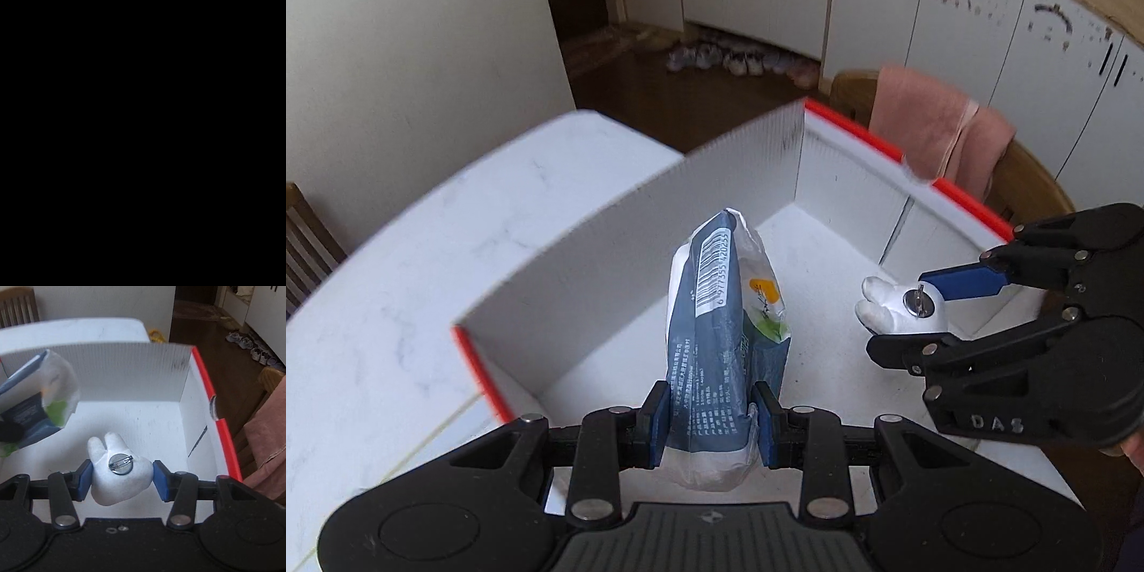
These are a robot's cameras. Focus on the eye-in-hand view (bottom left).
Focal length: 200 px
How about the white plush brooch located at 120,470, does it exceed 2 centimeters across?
yes
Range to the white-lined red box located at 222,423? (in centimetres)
I'd say 15.8 centimeters.
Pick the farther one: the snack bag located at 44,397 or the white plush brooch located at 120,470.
The snack bag, it's more distant.
